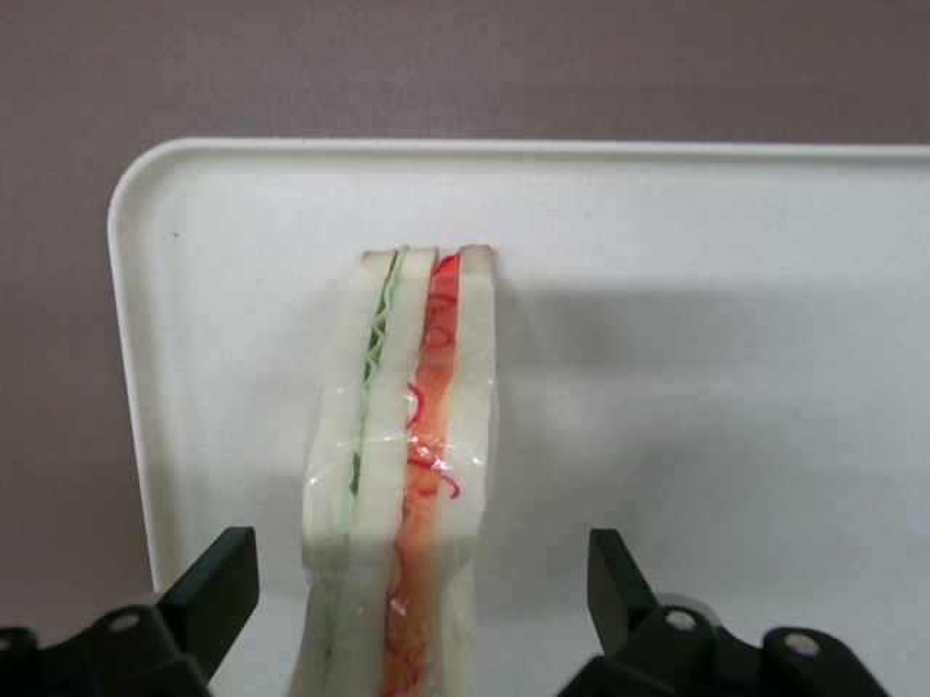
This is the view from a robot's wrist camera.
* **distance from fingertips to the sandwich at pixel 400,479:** 4.3 cm.
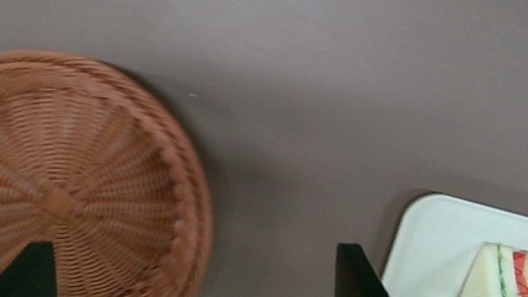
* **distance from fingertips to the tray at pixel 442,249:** 37.3 cm.
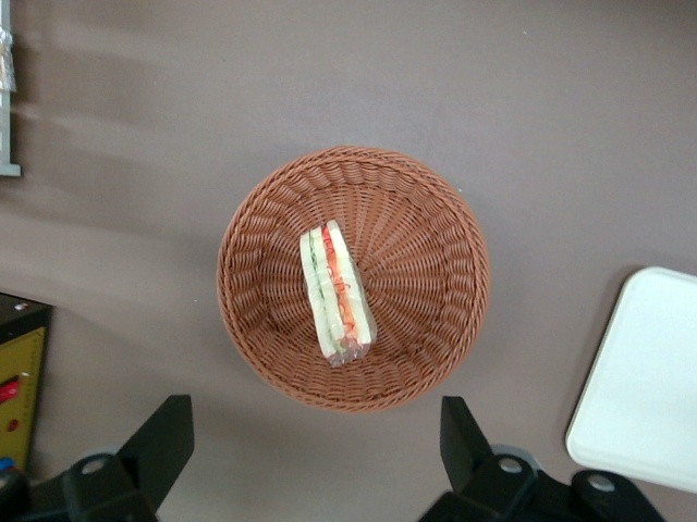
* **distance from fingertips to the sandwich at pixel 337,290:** 25.4 cm.
